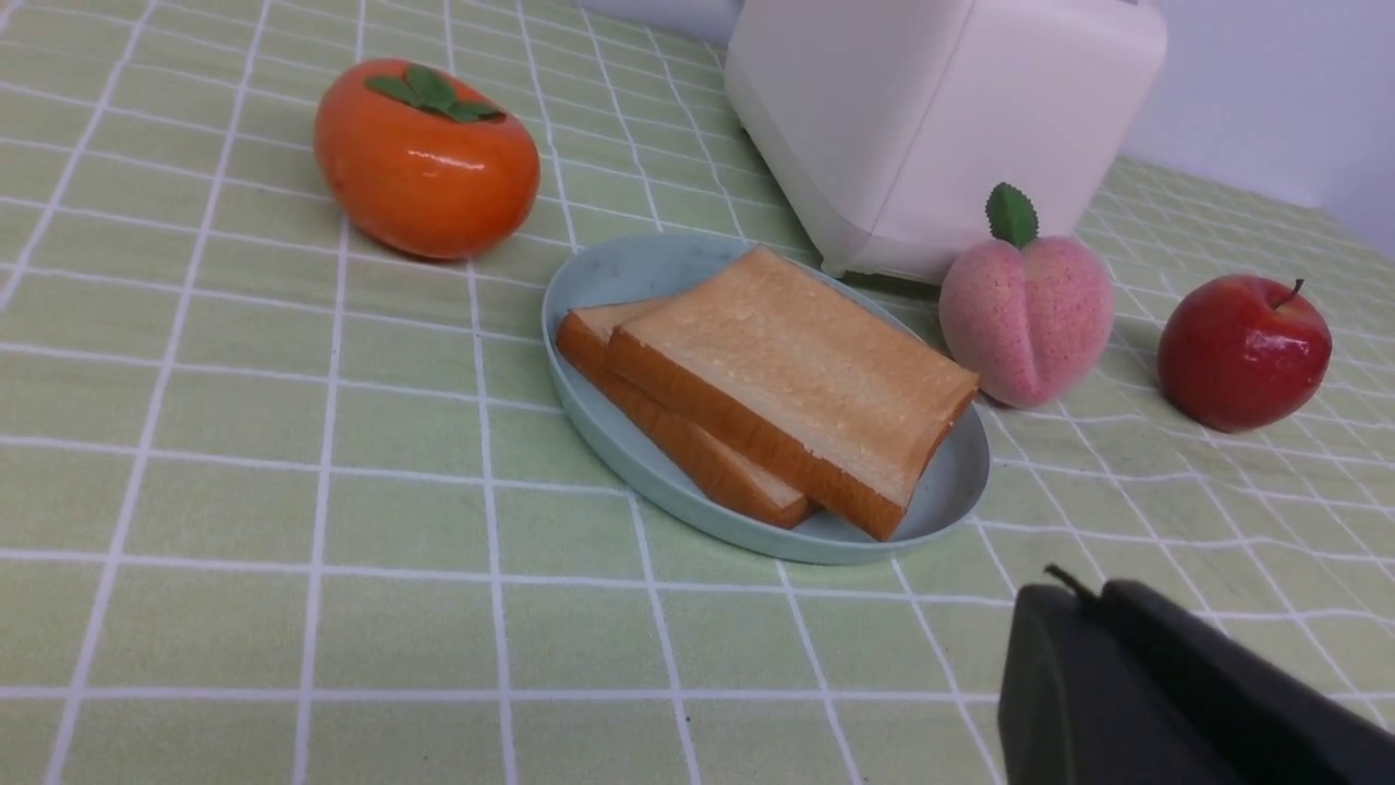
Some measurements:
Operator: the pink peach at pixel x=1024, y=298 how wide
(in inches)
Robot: 2.9 in wide.
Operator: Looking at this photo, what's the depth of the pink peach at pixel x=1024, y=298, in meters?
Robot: Looks like 0.439 m.
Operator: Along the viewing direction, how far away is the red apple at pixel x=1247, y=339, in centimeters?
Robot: Depth: 49.7 cm.
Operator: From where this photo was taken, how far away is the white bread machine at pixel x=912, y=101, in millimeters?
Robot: Looks like 441 mm.
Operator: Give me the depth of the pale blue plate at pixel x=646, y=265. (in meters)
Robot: I'd estimate 0.433 m.
